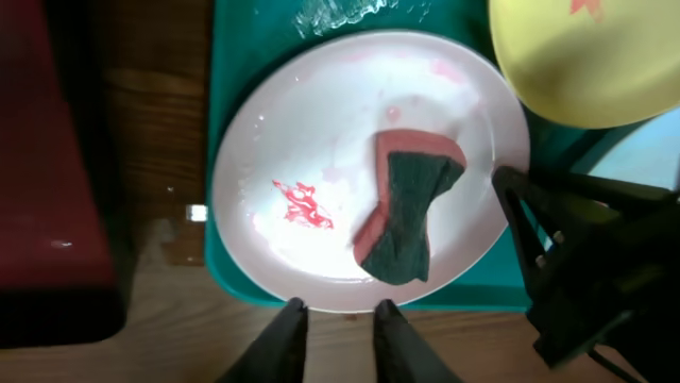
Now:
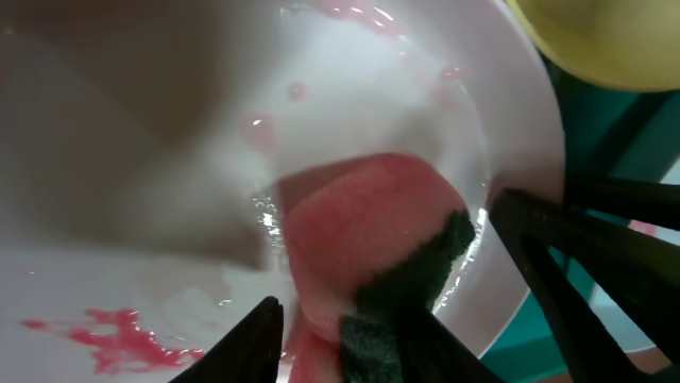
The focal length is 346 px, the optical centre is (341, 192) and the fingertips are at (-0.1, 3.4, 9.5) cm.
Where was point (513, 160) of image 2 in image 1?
[506, 151]
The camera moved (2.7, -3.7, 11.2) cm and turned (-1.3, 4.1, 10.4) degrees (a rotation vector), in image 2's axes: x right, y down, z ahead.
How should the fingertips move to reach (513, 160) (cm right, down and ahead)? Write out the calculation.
Match in image 1: (506, 151)
Lens distortion: small
With the camera's turn undone = (506, 151) rotated by (1.3, -4.1, -10.4) degrees = (467, 118)
Shift in x = 467 - 513 = -46 px
Pixels from centre = 467 - 341 = 126 px
Depth = (focal length × move right - pixels from centre × move ahead) / shift = (346 × 2.7 - 126 × 11.2) / (-46) = (934.2 - 1411.2) / (-46) = -477 / (-46) = 10.4 cm
Right of the camera = (x - centre x) × depth / focal length = (513 - 341) × 10.4 / 346 = 5.2 cm
Down from the camera = (y - centre y) × depth / focal length = (160 - 192) × 10.4 / 346 = -1.0 cm
Offset = (right, down, depth) - fingertips = (5.2, -1.0, 10.4) - (-0.1, 3.4, 9.5) = (5.3, -4.4, 0.9) cm
Would closing now pinch that exact spot? no
